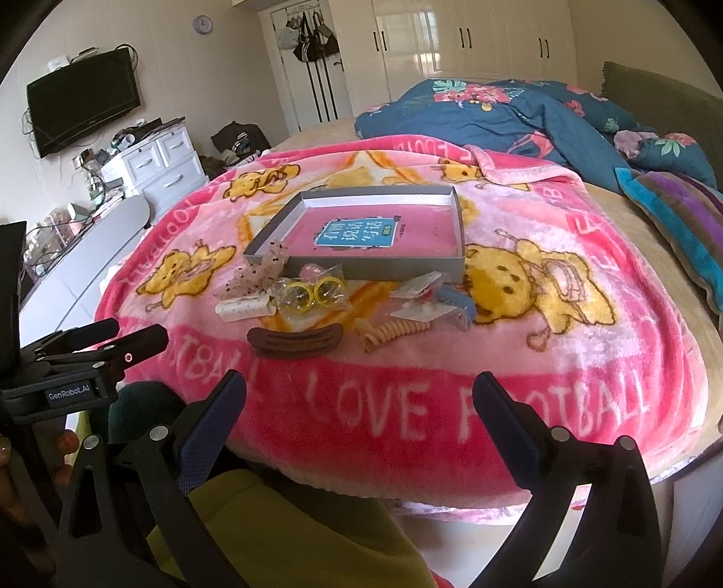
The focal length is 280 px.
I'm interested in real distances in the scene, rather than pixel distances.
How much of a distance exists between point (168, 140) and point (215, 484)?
1.76 m

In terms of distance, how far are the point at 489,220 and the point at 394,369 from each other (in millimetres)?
311

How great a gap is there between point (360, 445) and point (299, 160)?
2.549 ft

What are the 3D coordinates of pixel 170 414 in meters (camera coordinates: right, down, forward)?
(-0.222, 0.139, 0.247)

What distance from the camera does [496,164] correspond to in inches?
21.60

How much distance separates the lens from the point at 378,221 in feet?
1.51

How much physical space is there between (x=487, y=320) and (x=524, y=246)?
166mm

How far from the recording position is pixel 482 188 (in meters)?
0.50

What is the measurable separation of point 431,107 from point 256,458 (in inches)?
33.64

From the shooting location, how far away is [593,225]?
348mm

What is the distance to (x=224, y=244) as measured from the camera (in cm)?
50.5

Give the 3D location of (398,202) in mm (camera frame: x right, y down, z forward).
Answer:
(69, -173, 508)

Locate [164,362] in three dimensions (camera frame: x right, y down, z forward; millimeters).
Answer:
(-263, 91, 298)

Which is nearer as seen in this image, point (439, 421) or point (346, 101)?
point (439, 421)

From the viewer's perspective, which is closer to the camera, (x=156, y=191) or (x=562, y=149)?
(x=562, y=149)

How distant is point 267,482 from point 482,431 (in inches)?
9.81

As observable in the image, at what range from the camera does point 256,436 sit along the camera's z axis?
24.1 cm

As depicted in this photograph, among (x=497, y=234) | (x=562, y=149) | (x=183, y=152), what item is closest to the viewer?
(x=497, y=234)

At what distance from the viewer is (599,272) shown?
0.29 m

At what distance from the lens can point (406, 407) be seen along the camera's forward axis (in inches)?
9.17

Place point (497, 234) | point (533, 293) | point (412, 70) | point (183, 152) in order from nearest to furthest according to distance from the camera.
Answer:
point (533, 293), point (497, 234), point (183, 152), point (412, 70)

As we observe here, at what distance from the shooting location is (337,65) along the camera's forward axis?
2.47 metres

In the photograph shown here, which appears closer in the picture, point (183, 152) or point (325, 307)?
point (325, 307)
